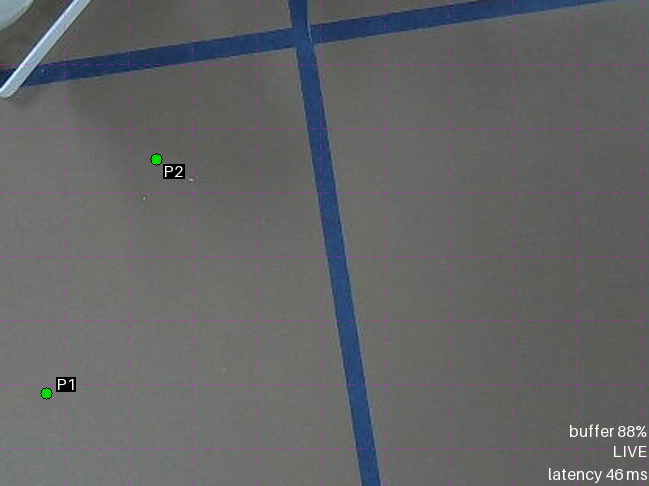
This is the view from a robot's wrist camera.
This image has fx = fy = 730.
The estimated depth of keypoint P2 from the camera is 36.2 cm.
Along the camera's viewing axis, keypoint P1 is 36.8 cm out.
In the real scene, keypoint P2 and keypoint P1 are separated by 13.2 cm, point to point.
